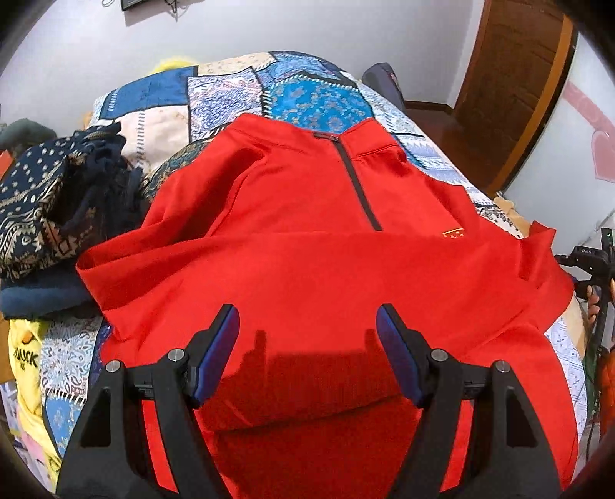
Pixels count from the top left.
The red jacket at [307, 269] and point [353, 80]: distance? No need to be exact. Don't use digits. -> Five hundred eleven millimetres
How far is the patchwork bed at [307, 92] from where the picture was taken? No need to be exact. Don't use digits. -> Three hundred sixty-nine millimetres
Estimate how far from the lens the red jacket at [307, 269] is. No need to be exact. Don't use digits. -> One hundred eighty-five millimetres
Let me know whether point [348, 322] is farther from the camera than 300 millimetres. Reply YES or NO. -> NO
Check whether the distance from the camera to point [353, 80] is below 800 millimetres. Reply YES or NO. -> YES
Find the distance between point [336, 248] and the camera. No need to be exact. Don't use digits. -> One hundred ninety-seven millimetres
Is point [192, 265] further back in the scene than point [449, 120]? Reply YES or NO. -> NO
